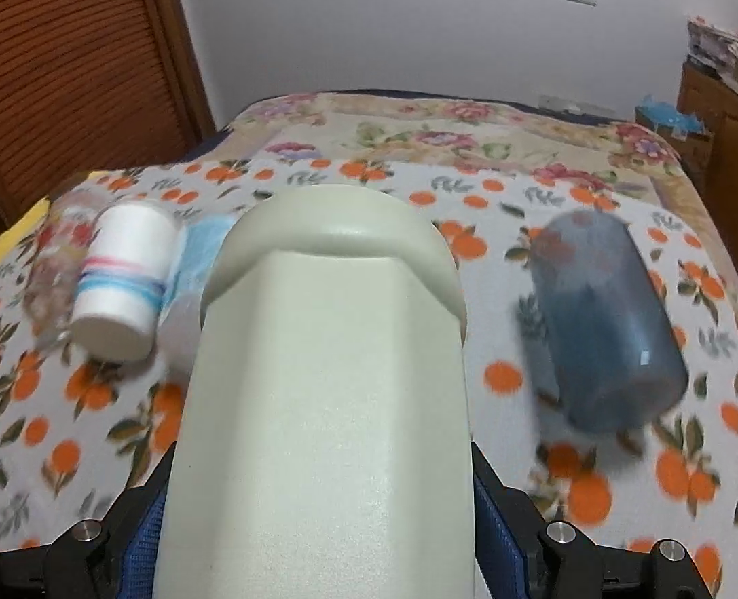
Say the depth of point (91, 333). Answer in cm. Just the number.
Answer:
19.4
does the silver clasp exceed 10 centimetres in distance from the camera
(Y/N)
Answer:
silver clasp not found
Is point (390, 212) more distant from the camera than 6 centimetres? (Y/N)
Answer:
Y
